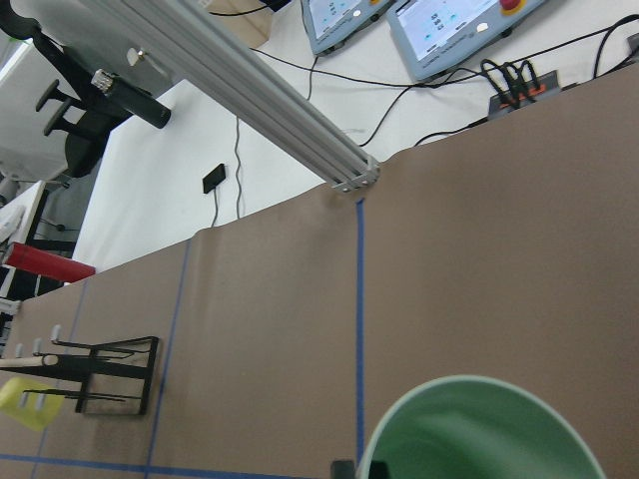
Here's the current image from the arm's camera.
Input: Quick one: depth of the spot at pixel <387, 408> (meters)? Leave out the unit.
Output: 0.51
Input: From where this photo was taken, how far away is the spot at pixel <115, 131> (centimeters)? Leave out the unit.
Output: 168
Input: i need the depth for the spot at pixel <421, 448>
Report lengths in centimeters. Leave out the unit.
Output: 22
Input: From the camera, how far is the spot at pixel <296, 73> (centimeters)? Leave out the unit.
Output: 107
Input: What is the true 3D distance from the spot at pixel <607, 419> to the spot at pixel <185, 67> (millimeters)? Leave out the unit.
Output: 493
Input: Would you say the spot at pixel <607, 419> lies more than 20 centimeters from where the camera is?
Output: Yes
